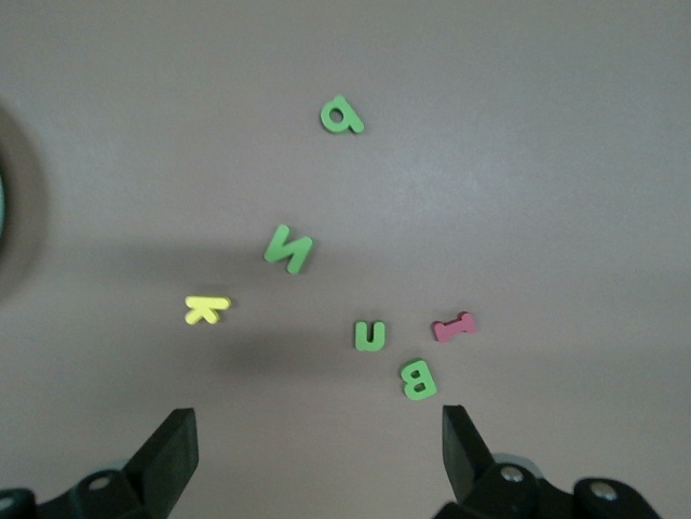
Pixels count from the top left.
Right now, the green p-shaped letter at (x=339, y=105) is 23.4 cm from the gripper tips.
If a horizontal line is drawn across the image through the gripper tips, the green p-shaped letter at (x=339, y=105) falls above it.
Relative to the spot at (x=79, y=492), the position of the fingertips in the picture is higher.
